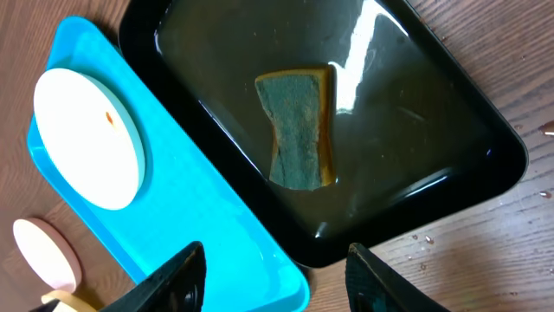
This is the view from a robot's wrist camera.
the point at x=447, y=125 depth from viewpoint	7.6 inches
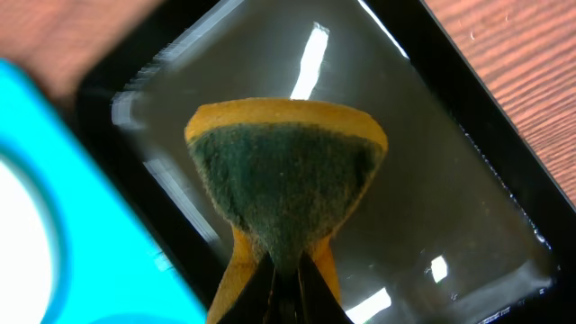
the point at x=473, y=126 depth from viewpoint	6.3 inches
